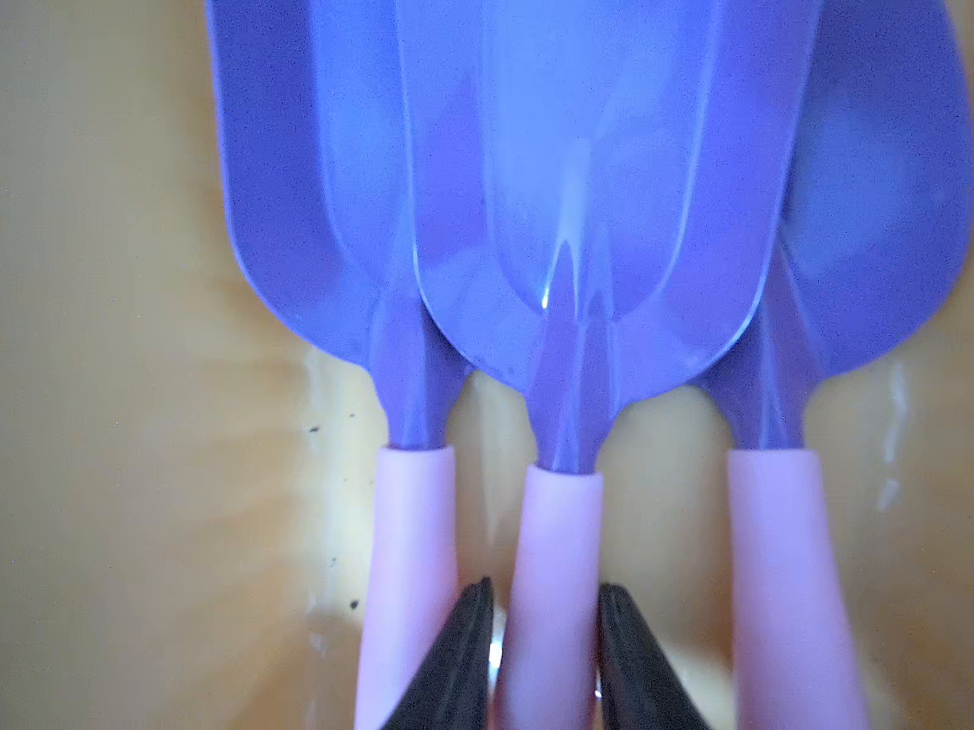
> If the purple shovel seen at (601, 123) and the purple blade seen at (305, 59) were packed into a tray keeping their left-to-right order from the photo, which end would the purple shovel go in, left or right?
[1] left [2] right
2
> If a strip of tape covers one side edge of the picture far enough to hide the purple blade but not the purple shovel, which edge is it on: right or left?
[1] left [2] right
1
